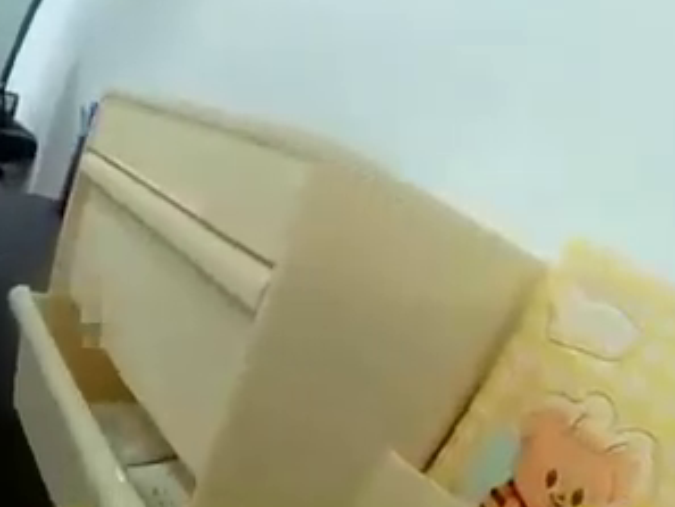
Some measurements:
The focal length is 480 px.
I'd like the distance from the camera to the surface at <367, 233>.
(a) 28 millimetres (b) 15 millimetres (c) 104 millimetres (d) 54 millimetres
(c)
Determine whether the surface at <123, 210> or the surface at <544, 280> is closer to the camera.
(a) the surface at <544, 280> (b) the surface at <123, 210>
(b)
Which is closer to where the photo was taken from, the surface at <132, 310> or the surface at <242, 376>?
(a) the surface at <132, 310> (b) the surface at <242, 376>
(b)
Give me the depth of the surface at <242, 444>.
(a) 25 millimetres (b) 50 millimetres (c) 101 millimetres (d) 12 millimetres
(c)
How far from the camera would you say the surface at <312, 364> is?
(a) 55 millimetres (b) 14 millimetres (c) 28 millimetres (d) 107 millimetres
(d)
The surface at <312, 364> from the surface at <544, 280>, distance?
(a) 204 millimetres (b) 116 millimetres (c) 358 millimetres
(b)
